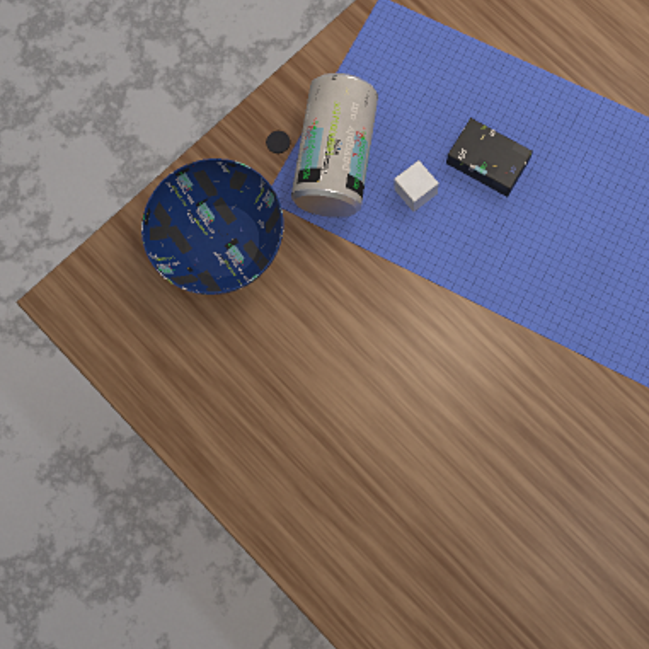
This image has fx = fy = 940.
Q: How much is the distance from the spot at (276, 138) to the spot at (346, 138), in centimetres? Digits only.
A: 10.0
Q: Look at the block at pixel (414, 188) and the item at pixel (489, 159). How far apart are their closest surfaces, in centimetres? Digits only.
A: 2.6
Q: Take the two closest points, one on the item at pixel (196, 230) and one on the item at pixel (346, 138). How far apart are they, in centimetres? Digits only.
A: 1.3
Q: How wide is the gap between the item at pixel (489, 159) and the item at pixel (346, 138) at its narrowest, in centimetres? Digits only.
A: 7.4
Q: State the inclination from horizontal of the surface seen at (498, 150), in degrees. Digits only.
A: 0
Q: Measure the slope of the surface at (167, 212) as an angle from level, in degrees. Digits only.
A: 57
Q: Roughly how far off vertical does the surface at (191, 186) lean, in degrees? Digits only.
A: 32
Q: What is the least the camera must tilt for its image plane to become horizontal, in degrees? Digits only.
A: 13
